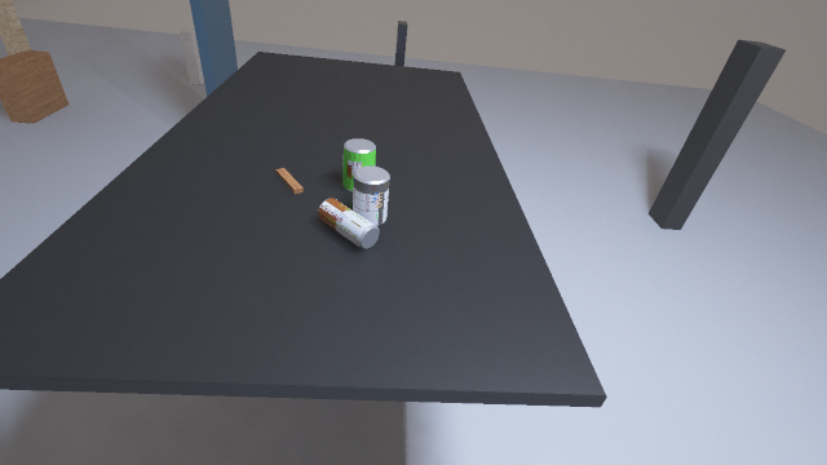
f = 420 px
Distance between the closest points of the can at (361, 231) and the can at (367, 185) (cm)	0.9 centimetres
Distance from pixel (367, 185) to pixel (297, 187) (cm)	22.4 centimetres
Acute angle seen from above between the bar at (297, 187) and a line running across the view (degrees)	53 degrees
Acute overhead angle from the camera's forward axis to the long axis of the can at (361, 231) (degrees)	52 degrees
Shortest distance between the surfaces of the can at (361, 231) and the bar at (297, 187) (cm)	12.2 centimetres
